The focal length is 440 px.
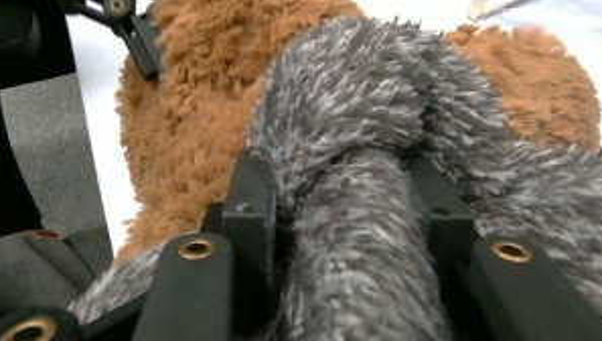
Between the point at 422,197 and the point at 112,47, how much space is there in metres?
0.363

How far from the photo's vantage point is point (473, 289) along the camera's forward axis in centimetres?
6.7

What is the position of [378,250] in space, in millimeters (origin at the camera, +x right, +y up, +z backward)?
(11, -12, -66)

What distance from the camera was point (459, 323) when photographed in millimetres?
71

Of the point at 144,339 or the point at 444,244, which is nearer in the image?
the point at 144,339

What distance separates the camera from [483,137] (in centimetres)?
9.6

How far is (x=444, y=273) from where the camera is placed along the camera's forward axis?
74 millimetres

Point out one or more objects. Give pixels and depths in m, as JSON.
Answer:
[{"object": "brown plush", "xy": [209, 76], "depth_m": 0.159}, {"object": "grey garment", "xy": [382, 94], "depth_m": 0.086}]

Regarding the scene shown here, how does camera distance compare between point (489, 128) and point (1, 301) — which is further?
point (1, 301)

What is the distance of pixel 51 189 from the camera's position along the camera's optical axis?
3.957 feet

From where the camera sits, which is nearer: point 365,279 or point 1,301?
point 365,279

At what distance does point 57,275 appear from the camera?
328 mm

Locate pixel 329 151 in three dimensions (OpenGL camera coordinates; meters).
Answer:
(0.005, 0.004, -0.082)

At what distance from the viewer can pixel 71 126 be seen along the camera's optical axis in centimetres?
136.8

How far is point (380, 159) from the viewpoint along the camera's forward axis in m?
0.083

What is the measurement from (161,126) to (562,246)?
0.129 m

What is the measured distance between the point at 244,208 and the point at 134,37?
0.421 feet
